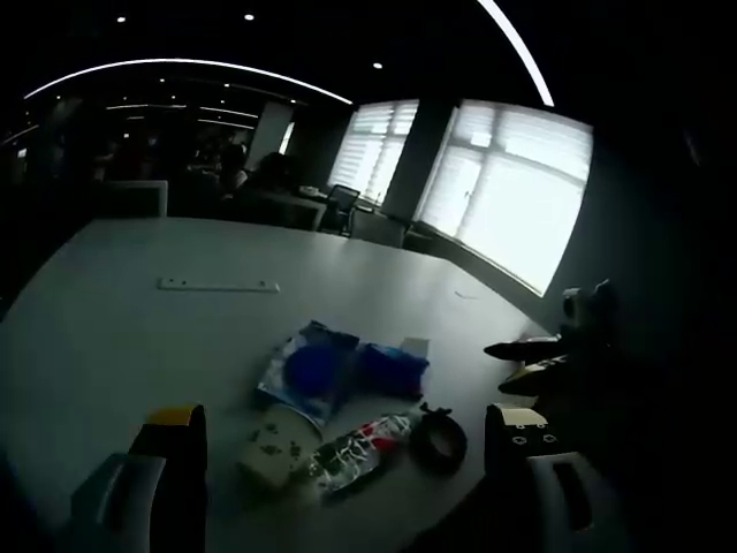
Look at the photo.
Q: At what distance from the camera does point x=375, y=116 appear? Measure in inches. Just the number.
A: 147.1
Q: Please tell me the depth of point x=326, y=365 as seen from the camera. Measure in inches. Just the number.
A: 15.2
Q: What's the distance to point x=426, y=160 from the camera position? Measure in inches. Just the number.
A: 111.5
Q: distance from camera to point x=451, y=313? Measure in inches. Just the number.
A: 29.4
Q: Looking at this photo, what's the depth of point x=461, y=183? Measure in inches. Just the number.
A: 99.4
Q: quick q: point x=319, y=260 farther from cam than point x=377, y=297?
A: Yep.
